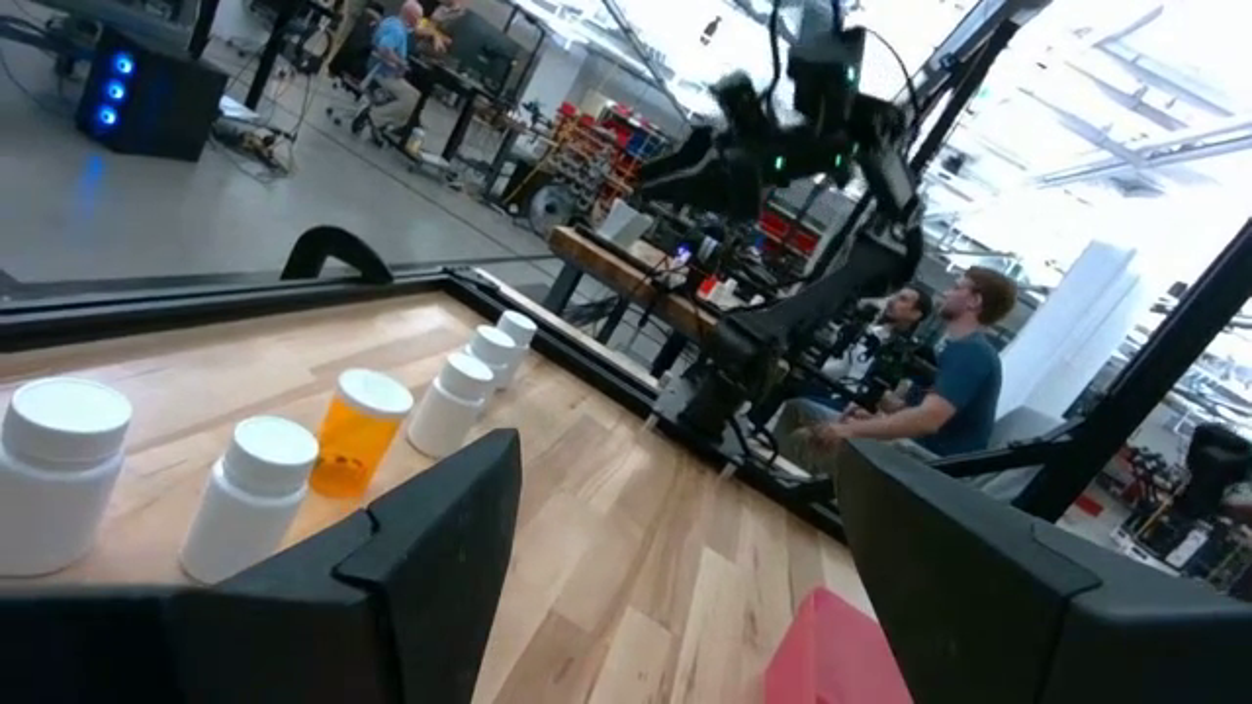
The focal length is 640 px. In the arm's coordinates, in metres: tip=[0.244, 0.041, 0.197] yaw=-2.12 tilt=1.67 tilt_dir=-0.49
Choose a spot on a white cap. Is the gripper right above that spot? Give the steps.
White cap: at (67, 419)
Where the gripper would land: below the image
Gap right in the image ≈ -0.174 m
Gap up in the image ≈ 0.115 m
Image right, in the arm's axes = (cos(yaw), sin(yaw)) = (cos(-2.12), sin(-2.12)) = (-0.522, -0.853)
Image up, in the arm's axes = (-sin(yaw), cos(yaw)) = (0.853, -0.522)
Move = gap right * image right + gap up * image up = -0.174 * (-0.522, -0.853) + 0.115 * (0.853, -0.522) = (0.189, 0.088) m
New position = tip + move = (0.244, 0.041) + (0.189, 0.088) = (0.433, 0.129) m
Length of the move = sqrt(0.189^2 + 0.088^2) = 0.208 m
Lined up (within 0.02 m)? 0.208 >= 0.02, so no
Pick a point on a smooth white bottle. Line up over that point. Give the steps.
Smooth white bottle: at (450, 407)
Where the gripper would land: below the image
Gap right in the image ≈ -0.074 m
Gap up in the image ≈ 0.328 m
Image right, in the arm's axes = (cos(yaw), sin(yaw)) = (cos(-2.12), sin(-2.12)) = (-0.522, -0.853)
Image up, in the arm's axes = (-sin(yaw), cos(yaw)) = (0.853, -0.522)
Move = gap right * image right + gap up * image up = -0.074 * (-0.522, -0.853) + 0.328 * (0.853, -0.522) = (0.318, -0.108) m
New position = tip + move = (0.244, 0.041) + (0.318, -0.108) = (0.562, -0.067) m
Length of the move = sqrt(0.318^2 + (-0.108)^2) = 0.336 m
Lined up already (within 0.02 m)? 0.336 >= 0.02, so no
